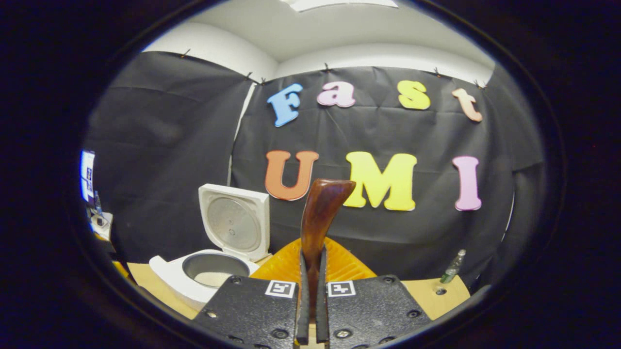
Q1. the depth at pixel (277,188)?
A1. about 81.7 cm

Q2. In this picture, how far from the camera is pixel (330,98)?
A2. about 79.2 cm

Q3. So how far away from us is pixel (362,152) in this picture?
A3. about 71.1 cm

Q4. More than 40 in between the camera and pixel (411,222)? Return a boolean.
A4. false

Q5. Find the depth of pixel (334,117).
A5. about 78.3 cm

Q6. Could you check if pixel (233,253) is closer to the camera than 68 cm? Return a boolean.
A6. true

